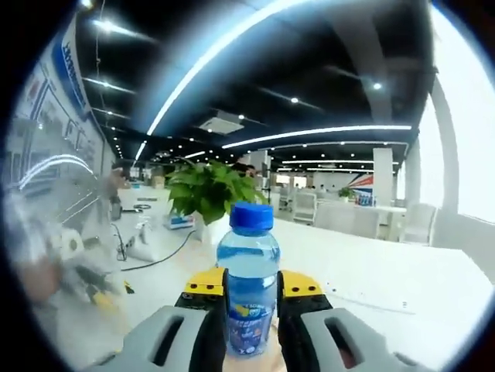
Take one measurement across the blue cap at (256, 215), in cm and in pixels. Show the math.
True span ~ 3.7 cm
Opposite edges: (231, 213), (273, 217)
Apparent span = sqrt((273 - 231)**2 + (217 - 213)**2) = 42 px
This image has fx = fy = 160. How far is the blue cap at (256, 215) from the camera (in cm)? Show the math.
Distance = focal length * true span / apparent span = 160 * 3.7 / 42 = 14.1 cm
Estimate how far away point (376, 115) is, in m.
2.538
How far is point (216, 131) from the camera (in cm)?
428.2
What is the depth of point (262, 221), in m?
0.134
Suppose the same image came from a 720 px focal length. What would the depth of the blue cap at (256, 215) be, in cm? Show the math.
Distance = focal length * true span / apparent span = 720 * 3.7 / 42 = 63.4 cm
